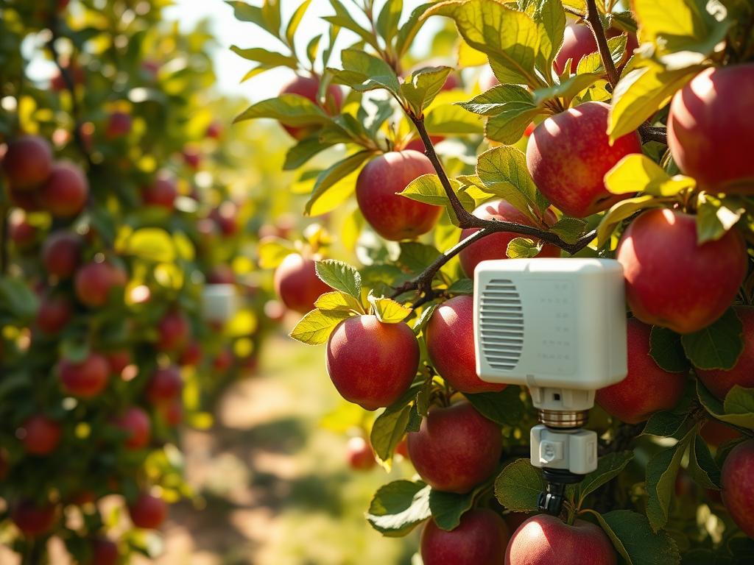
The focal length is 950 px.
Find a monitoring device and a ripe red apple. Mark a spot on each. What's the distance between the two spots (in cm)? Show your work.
Monitoring device: at (553, 351), depth ≈ 59.6 cm
Ripe red apple: at (679, 271), depth ≈ 57.1 cm
Offset across the image ≈ 8.7 cm
Depth offset = 59.6 - 57.1 = 2.5 cm
Distance = √(offset across the image² + depth offset²) = √(8.7² + 2.5²) = 9.1 cm
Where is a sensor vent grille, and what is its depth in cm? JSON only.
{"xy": [501, 324], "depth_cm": 61.7}
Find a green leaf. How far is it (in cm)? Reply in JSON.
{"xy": [663, 481], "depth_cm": 65.5}
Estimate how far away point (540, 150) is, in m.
0.658
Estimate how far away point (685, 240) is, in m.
0.570
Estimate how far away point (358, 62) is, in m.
0.772
